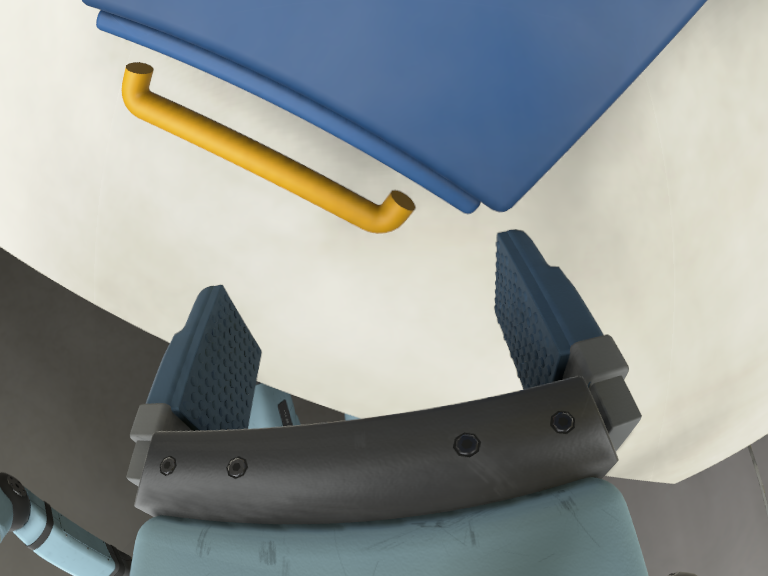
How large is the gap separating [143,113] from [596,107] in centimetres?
13.4

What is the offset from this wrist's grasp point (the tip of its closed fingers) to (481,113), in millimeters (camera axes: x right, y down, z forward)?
(31, -48, -48)

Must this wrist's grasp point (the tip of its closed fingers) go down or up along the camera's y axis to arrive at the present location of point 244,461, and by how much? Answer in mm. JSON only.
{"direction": "down", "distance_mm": 29}

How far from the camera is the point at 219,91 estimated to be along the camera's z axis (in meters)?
0.138

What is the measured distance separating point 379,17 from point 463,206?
6.1 cm

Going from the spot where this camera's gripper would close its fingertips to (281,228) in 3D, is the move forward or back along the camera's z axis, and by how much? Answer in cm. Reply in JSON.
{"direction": "forward", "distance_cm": 6.0}

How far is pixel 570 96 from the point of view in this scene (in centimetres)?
7.7

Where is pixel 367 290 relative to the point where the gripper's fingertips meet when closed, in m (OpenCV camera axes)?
(-0.003, -0.002, 0.089)

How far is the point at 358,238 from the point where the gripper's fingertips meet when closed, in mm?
70

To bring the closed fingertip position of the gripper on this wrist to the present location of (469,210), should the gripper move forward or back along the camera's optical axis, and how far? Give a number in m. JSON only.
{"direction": "back", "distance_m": 0.020}

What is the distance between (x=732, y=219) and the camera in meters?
0.157

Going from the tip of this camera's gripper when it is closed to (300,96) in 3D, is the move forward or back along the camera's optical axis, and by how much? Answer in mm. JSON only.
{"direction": "back", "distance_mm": 43}

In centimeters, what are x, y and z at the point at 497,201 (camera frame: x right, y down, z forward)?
(3.3, -2.5, 10.1)

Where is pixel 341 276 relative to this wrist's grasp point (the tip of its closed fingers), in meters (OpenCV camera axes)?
(-0.018, -0.011, 0.082)

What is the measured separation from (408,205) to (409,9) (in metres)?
0.063

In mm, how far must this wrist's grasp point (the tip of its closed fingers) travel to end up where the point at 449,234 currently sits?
77

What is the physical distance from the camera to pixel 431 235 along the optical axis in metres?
0.189

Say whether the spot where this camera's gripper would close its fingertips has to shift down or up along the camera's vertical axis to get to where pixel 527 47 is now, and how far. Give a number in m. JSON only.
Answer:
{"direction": "up", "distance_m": 0.061}

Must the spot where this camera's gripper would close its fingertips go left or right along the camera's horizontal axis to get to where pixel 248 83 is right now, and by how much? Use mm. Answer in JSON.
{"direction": "left", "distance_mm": 30}

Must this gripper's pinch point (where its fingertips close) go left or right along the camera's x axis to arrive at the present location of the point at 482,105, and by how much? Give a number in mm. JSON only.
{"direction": "right", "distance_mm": 31}
